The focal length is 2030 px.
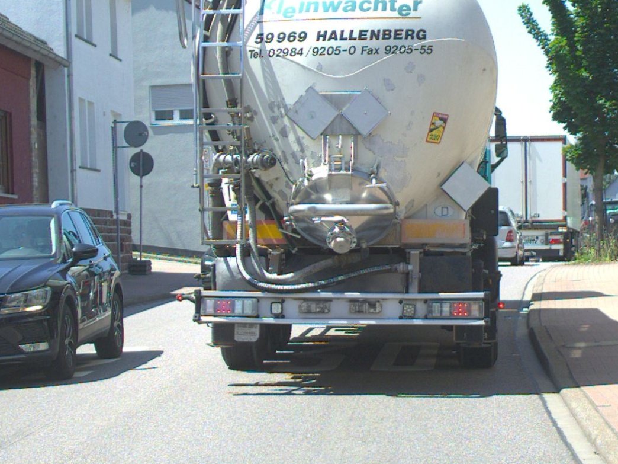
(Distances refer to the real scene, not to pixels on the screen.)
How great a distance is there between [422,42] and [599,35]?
29.3 m

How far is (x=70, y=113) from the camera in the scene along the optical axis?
41701 mm

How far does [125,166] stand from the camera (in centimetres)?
4635

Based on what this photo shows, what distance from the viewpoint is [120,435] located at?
525 inches

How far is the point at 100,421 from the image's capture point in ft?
46.7

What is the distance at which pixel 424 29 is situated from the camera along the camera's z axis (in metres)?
15.6

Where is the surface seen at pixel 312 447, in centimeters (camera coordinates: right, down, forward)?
(2, 134, 1271)

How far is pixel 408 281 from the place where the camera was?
1639 centimetres

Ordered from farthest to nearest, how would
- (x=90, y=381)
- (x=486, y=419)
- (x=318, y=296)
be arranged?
(x=90, y=381)
(x=318, y=296)
(x=486, y=419)

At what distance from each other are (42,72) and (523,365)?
20.2 meters

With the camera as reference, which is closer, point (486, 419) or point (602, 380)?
point (486, 419)

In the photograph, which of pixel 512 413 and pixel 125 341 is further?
pixel 125 341

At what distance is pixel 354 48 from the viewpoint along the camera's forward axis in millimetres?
15613

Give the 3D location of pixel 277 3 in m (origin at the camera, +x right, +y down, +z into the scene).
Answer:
(-0.25, -1.77, 15.84)

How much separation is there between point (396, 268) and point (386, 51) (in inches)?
71.3

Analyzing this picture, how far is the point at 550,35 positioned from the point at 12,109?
14934 mm

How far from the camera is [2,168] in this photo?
34.1 metres

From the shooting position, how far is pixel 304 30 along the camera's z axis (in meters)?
15.7

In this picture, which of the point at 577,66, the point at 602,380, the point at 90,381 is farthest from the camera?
the point at 577,66

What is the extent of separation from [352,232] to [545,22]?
3091 centimetres

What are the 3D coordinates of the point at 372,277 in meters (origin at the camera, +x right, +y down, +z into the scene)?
(0.50, 0.35, 15.78)

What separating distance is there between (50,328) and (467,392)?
156 inches

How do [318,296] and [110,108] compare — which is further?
[110,108]
